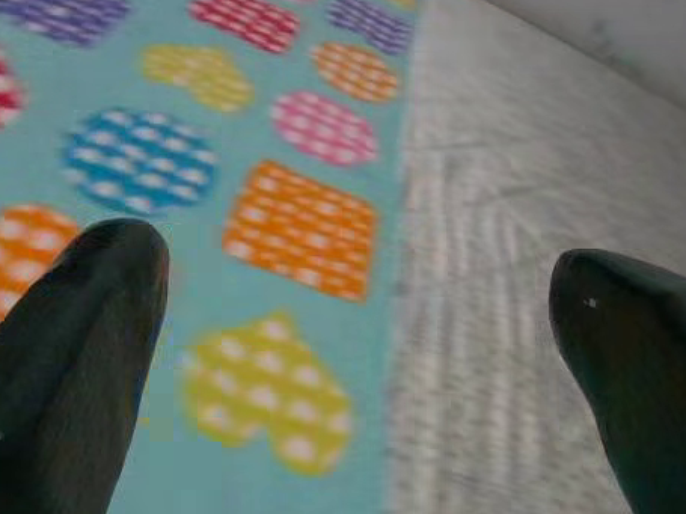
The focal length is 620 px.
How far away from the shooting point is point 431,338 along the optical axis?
21.67 inches

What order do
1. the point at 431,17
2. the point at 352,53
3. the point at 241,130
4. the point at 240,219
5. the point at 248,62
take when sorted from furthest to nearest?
1. the point at 431,17
2. the point at 352,53
3. the point at 248,62
4. the point at 241,130
5. the point at 240,219

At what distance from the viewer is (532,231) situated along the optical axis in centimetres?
74.5

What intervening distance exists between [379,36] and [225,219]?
51.2cm

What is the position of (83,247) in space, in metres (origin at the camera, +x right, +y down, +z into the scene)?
(-0.037, -0.001, 0.086)

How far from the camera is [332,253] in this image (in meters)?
0.56

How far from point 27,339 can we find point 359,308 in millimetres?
467

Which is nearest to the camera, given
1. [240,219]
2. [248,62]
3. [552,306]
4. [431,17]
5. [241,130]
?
[552,306]

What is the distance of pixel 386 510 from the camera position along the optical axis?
1.390 feet

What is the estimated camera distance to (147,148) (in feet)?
1.78

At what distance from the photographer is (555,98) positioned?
3.521 ft

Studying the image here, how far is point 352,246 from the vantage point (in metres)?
0.58

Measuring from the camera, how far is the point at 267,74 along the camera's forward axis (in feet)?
2.34

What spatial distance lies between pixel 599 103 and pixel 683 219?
0.994 feet

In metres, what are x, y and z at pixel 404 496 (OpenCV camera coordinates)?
(0.043, 0.165, 0.437)

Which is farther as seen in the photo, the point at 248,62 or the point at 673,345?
the point at 248,62

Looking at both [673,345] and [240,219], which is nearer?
[673,345]

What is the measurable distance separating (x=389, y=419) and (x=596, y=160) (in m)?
0.68

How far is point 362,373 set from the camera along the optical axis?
1.593ft

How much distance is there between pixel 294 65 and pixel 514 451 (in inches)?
19.82

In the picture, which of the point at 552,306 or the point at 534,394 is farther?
the point at 534,394

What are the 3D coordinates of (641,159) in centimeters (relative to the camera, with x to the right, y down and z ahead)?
(51.1, -16.9, 105.9)

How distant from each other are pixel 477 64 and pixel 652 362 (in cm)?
101.8
